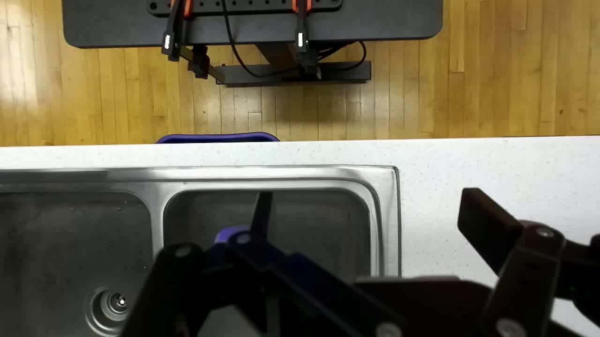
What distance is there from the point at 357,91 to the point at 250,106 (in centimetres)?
45.7

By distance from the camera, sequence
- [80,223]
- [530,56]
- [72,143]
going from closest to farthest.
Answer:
1. [80,223]
2. [530,56]
3. [72,143]

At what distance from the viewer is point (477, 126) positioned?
1405 mm

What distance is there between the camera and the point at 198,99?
4.821 ft

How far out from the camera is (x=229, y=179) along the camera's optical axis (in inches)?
23.01

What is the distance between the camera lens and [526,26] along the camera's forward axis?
1.36m

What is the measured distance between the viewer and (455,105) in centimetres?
140.4

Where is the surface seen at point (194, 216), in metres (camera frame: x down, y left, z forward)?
(0.108, 0.223, 0.702)

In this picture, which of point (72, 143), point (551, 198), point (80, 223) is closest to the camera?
point (551, 198)

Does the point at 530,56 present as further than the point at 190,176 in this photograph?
Yes

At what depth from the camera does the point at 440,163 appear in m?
0.55

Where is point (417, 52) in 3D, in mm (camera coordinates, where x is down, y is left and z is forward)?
(-459, -465, 1394)

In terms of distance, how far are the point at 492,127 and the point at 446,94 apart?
23.1 centimetres

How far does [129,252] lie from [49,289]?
0.20m

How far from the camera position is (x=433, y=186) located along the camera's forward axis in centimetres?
55.4

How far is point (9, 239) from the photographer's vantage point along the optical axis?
713mm

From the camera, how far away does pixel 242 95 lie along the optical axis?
1457mm

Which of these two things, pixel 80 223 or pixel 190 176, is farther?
pixel 80 223

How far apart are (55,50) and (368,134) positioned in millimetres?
1417

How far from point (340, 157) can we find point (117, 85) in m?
1.31

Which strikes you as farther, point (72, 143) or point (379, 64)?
point (72, 143)

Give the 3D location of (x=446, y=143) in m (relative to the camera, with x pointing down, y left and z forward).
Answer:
(-0.034, -0.229, 0.548)

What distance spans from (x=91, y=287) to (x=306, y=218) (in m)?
0.51
